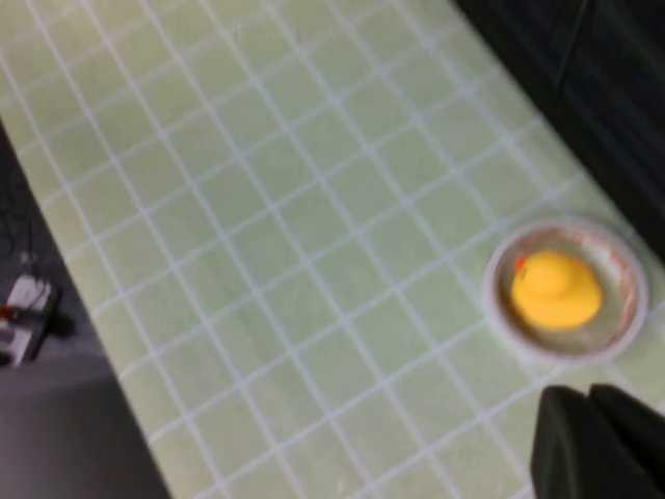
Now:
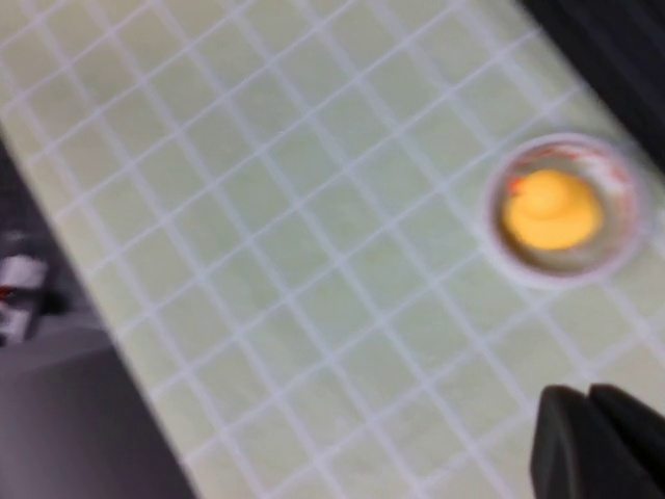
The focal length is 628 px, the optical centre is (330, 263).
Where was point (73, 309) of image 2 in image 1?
[77, 333]
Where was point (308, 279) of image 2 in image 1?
[312, 336]
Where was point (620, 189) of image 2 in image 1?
[623, 276]
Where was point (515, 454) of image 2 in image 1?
out of view
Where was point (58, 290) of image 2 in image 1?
[63, 314]
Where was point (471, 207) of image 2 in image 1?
[478, 279]
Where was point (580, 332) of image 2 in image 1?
hidden
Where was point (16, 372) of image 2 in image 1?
[15, 395]
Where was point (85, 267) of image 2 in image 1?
[95, 306]
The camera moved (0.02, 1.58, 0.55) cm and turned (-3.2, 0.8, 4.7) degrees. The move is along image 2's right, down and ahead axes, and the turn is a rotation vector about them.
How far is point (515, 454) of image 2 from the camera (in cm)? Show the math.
Same point in image 1: out of view, so can't triangulate
Depth ≈ 36.6 cm
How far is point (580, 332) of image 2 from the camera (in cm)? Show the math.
Same point in image 1: hidden, so can't triangulate
Depth ≈ 37.3 cm
